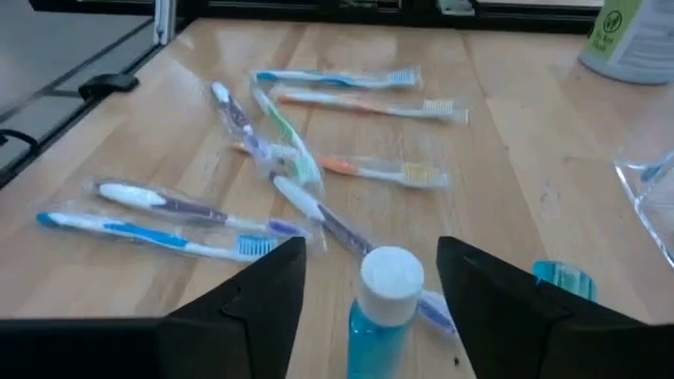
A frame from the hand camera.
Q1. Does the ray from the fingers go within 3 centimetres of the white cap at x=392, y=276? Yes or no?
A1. Yes.

